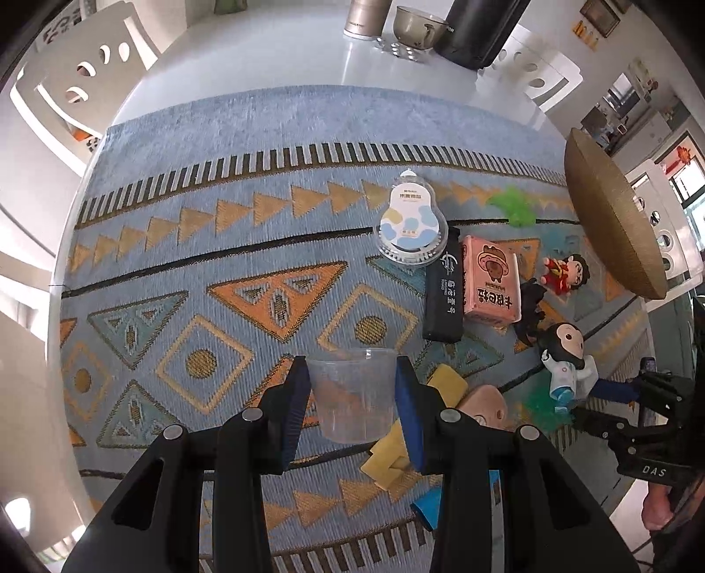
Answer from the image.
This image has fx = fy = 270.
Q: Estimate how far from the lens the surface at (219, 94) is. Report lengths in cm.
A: around 20.2 cm
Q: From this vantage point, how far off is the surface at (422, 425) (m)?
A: around 0.072 m
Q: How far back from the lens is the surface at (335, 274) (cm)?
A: around 16.0 cm
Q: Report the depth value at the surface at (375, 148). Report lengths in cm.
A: around 20.3 cm
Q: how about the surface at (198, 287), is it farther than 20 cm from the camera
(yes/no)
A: no
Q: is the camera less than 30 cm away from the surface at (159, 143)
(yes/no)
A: yes
